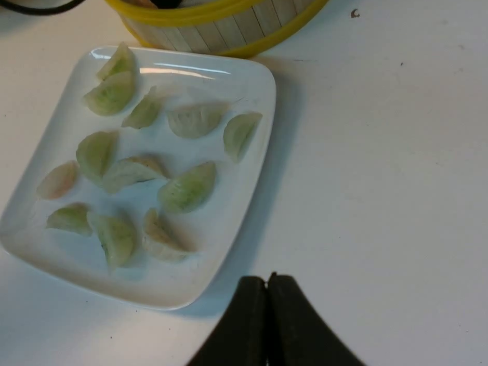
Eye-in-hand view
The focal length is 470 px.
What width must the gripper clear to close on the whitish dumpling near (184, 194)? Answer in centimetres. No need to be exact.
That'd be about 3 cm.
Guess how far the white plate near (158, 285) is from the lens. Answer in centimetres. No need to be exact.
I'd say 39 cm.
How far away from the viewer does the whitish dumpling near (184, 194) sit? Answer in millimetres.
Around 402 mm.
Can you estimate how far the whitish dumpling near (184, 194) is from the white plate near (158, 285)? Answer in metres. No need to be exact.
It comes to 0.08 m.
